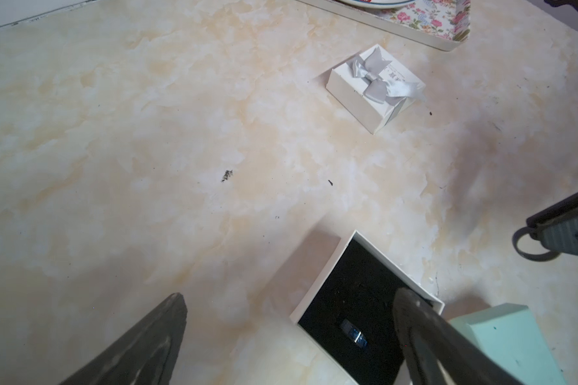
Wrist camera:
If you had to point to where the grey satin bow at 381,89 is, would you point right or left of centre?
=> right
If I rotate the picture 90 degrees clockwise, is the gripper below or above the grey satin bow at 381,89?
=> above
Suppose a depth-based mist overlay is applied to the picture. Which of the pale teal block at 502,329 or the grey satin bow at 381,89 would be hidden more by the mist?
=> the grey satin bow
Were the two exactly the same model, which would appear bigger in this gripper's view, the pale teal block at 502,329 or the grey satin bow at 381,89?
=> the pale teal block
